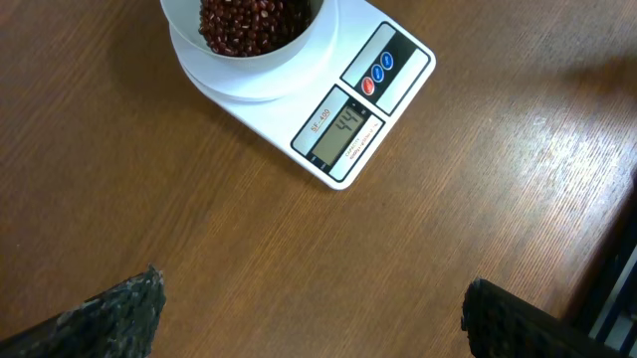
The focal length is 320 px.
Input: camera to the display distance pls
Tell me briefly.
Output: Looks like 28.1 centimetres.
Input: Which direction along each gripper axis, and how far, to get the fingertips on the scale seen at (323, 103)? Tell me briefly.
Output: That's 0.4 centimetres right, 0.8 centimetres up and 21.0 centimetres forward.
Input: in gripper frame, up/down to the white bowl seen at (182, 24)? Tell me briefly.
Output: 7.1 centimetres up relative to the gripper axis.
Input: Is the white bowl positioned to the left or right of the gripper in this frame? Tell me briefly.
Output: Going by the photo, left.
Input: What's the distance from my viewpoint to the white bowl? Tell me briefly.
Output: 23.8 centimetres from the camera.
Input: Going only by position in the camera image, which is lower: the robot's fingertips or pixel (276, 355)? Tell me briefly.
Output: Pixel (276, 355) is lower in the camera image.
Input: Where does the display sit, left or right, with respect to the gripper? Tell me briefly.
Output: My answer: right.
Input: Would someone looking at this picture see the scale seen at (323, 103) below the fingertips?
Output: No.
